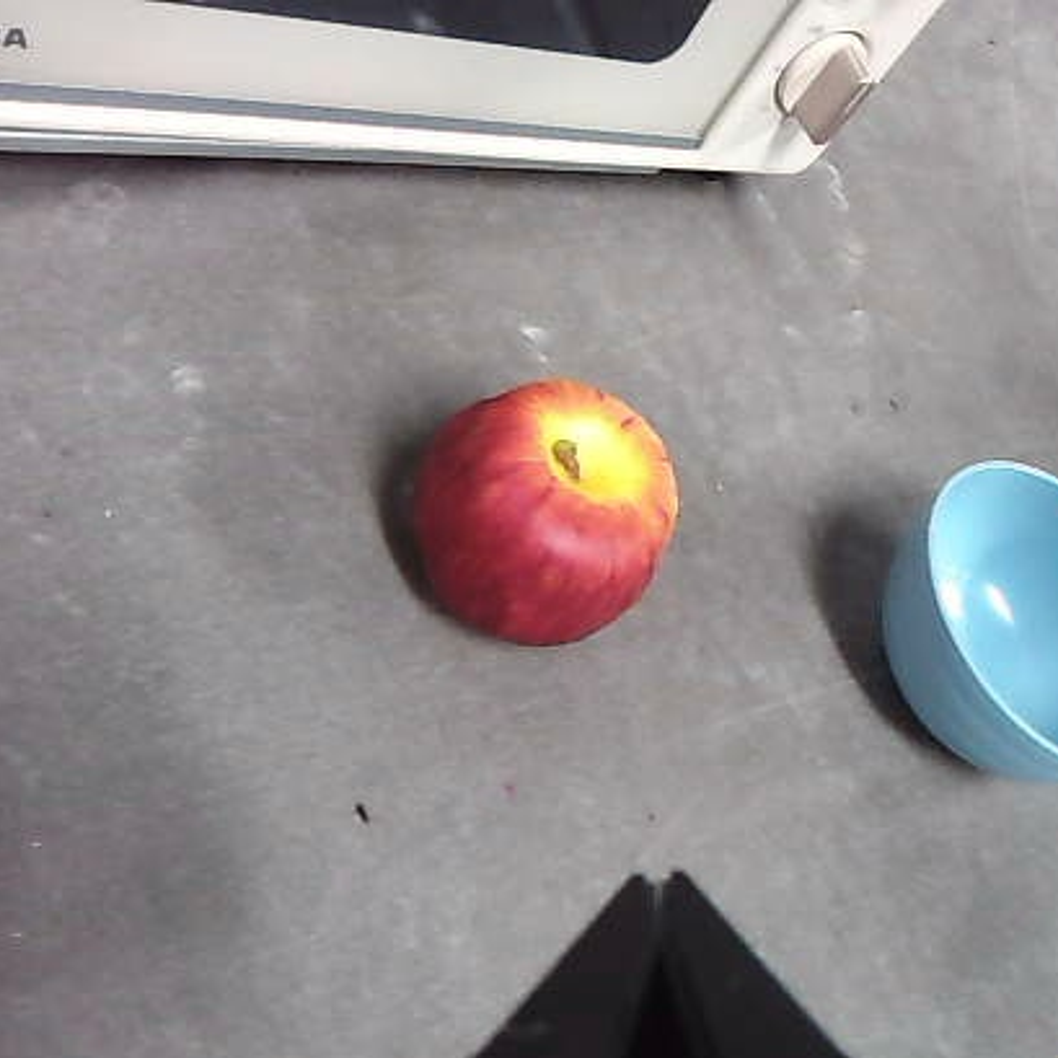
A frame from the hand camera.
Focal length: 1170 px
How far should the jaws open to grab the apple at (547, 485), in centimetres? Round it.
It's about 7 centimetres across.
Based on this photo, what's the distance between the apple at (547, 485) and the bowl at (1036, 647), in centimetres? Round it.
I get 25 centimetres.
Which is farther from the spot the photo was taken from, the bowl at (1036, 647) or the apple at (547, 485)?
The bowl sits farther back.
